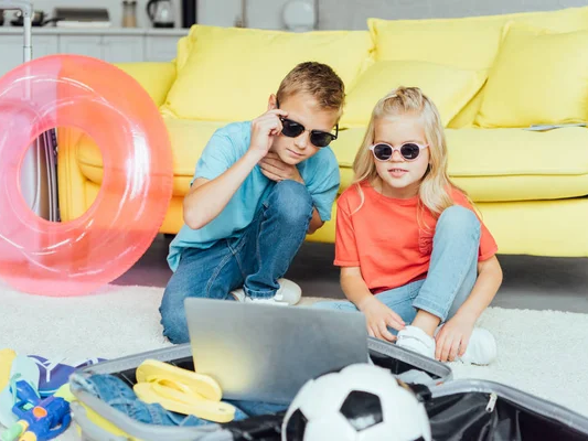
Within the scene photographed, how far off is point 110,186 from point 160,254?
2.77 ft

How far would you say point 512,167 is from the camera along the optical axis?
2.17m

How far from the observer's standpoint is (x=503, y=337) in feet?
6.32

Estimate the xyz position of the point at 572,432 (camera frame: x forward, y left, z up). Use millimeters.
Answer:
(1113, -387, -296)

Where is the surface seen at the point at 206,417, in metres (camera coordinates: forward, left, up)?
(1.16, 0.13, -0.29)

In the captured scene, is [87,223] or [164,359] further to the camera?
[87,223]

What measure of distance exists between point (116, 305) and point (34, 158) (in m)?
0.55

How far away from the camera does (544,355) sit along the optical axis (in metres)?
1.80

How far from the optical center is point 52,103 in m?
2.19

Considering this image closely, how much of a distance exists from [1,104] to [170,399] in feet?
4.14

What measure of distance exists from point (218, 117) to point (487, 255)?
1.36m

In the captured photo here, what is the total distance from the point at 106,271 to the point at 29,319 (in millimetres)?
249

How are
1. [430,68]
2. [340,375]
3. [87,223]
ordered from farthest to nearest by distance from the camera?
[430,68] > [87,223] > [340,375]

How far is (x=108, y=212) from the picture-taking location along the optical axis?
2176 mm

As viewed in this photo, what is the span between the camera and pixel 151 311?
6.90 feet

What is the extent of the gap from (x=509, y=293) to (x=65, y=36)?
3559 millimetres

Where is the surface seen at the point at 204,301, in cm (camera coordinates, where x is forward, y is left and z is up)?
(117, 13, -12)

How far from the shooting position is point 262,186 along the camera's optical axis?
198 centimetres

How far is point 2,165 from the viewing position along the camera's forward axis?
217 centimetres

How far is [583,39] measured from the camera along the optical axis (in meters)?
2.50

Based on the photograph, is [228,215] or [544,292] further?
[544,292]

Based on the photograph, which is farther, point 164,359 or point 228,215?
point 228,215

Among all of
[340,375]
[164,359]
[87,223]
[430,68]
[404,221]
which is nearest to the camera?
[340,375]
